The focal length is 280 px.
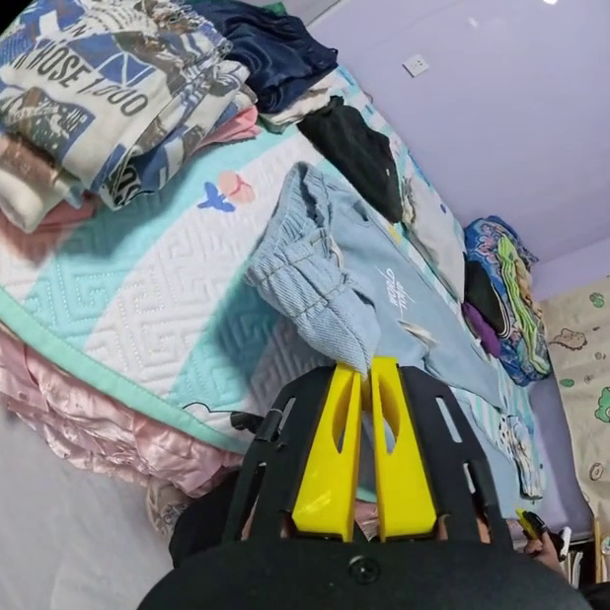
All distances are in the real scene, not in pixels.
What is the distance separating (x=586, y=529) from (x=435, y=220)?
5.078ft

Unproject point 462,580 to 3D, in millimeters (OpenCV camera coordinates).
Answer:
(27, 52, 29)

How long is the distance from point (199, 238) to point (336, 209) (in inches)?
9.98

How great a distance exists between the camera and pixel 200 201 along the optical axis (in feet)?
0.915

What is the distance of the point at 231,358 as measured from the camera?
0.245 m

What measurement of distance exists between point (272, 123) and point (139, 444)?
502 mm

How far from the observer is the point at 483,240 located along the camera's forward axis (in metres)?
1.407

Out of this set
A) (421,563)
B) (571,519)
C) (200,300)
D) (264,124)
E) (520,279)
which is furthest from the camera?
(520,279)

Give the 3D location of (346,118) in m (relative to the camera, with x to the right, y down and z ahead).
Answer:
(0.084, -0.504, 0.667)

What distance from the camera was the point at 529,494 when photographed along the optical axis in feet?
2.091

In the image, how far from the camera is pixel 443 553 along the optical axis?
3.6 centimetres

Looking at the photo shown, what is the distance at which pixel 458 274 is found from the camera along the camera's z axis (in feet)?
2.697

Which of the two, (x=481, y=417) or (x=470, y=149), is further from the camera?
(x=470, y=149)

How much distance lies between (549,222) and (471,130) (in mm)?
849

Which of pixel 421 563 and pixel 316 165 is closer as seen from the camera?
pixel 421 563

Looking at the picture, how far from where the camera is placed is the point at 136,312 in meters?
0.208

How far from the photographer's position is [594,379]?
830 mm

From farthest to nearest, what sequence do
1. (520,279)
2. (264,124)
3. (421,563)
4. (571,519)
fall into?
1. (520,279)
2. (571,519)
3. (264,124)
4. (421,563)

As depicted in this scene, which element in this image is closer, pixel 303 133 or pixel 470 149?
pixel 303 133

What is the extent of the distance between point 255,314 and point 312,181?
25.9 cm

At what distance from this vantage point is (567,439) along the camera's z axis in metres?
0.854

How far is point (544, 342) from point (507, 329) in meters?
0.558

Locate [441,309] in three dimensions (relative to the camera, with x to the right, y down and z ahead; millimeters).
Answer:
(372, 3, 702)
